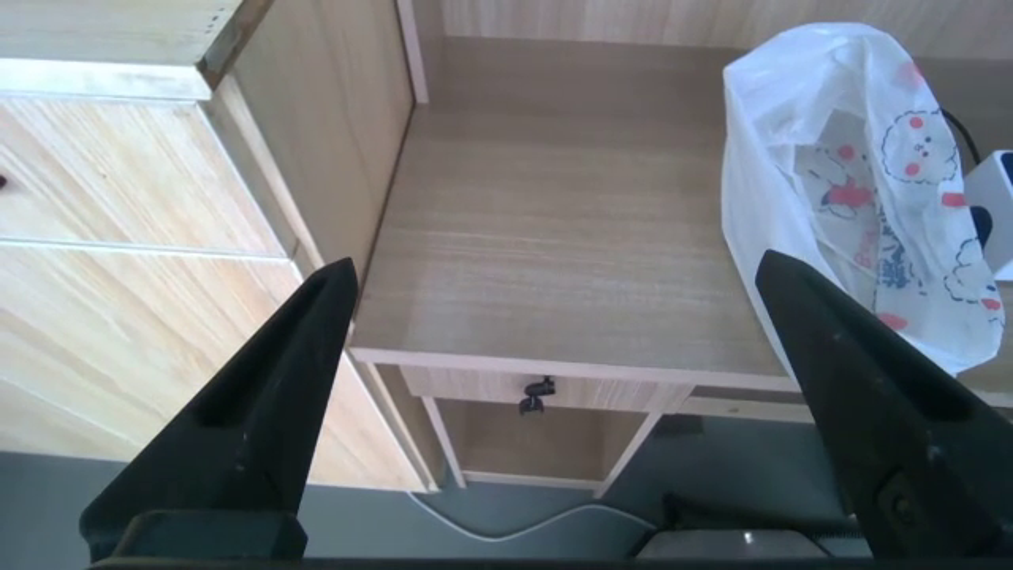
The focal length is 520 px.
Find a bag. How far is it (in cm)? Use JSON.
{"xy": [842, 181], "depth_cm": 52.6}
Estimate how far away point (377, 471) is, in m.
0.832
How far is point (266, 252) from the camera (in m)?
0.338
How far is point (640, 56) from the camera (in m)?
0.644
